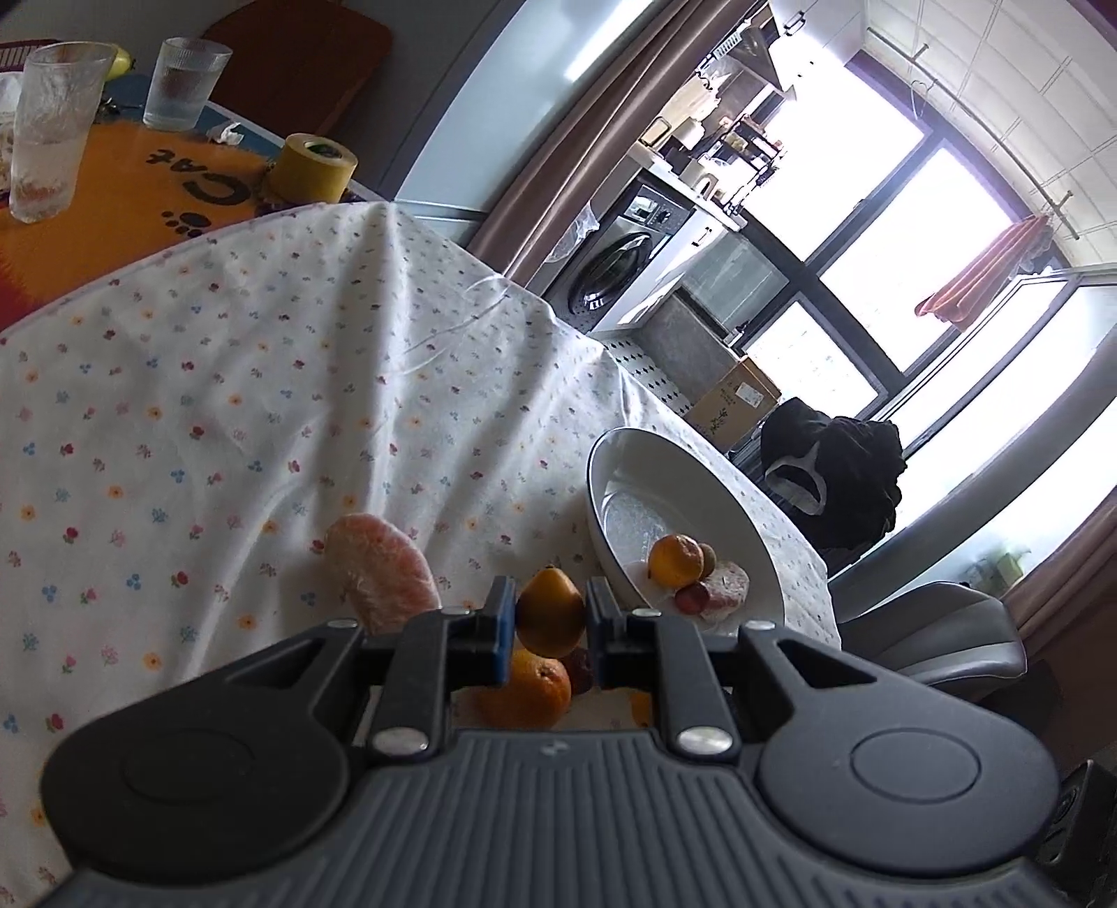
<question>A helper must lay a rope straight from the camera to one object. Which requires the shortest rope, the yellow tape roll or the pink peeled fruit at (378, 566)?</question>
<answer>the pink peeled fruit</answer>
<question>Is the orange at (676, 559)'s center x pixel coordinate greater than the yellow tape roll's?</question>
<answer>yes</answer>
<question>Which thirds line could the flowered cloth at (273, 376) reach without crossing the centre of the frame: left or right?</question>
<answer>left</answer>
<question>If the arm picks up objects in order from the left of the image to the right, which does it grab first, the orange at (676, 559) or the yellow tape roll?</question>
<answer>the yellow tape roll</answer>
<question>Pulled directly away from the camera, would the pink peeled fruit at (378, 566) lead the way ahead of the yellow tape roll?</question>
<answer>no</answer>
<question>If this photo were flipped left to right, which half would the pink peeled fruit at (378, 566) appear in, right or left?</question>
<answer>right</answer>
